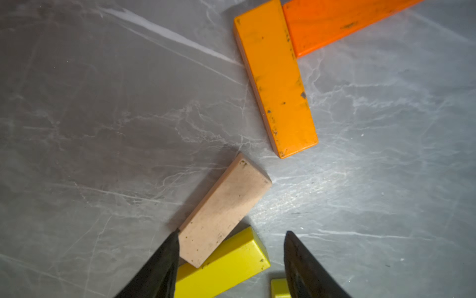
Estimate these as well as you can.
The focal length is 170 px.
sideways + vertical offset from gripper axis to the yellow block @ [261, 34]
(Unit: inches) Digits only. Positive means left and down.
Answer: -0.7, -3.9
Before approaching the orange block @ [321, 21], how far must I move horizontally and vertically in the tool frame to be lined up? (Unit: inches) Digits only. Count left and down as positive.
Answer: -2.1, -4.2
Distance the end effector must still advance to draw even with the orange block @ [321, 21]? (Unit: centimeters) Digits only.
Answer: 5.8
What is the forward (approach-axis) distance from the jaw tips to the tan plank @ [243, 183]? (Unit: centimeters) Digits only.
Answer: 3.1
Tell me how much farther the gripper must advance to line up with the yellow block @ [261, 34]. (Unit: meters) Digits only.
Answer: 0.055
